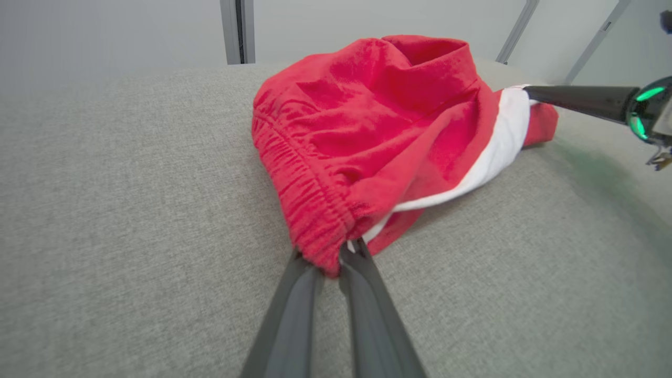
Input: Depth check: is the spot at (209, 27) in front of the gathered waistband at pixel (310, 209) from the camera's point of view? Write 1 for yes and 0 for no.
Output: 0
